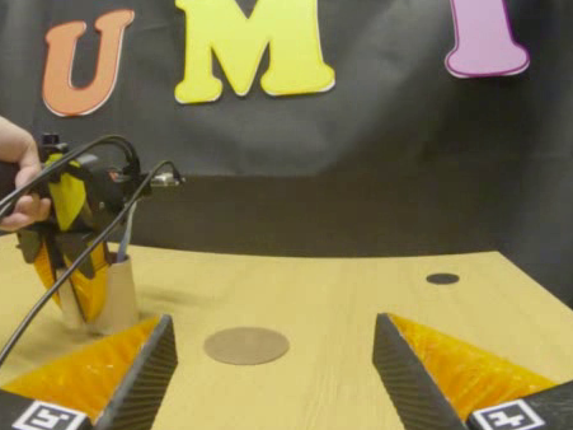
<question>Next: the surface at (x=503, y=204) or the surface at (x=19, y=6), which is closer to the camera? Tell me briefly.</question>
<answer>Should be the surface at (x=503, y=204).</answer>
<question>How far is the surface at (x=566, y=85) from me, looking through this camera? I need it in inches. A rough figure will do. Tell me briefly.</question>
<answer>It's 23 in away.</answer>
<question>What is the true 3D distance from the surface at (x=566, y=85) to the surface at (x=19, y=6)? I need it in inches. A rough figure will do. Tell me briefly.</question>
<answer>Around 62 in, point to point.</answer>
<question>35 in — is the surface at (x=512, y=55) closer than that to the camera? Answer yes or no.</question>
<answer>yes</answer>
